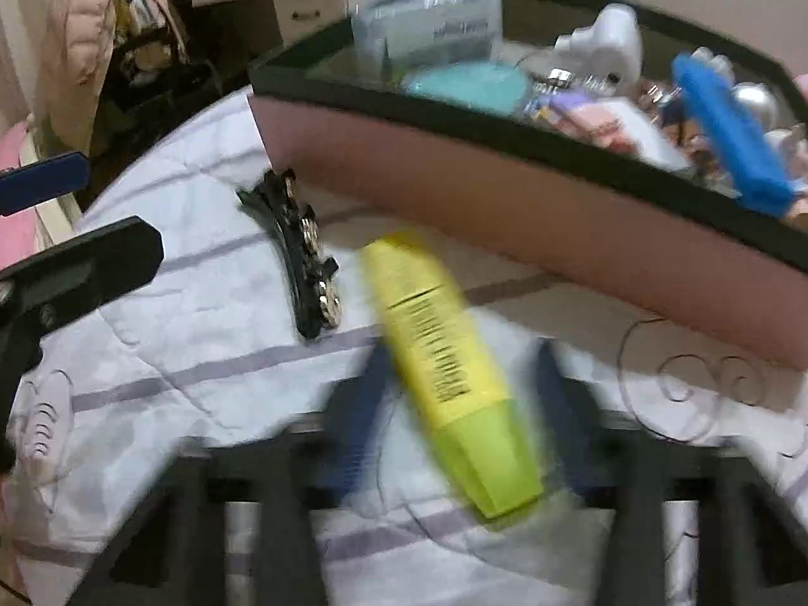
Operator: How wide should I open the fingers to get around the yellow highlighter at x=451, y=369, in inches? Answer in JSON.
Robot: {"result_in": 1.1}
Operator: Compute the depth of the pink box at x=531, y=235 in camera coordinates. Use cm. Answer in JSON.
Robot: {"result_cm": 13.8}
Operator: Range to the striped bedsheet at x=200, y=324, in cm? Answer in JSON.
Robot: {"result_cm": 12.8}
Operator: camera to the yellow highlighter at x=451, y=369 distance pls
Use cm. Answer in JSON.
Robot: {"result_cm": 10.8}
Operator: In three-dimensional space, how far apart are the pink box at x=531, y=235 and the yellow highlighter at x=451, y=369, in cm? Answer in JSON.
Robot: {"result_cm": 5.7}
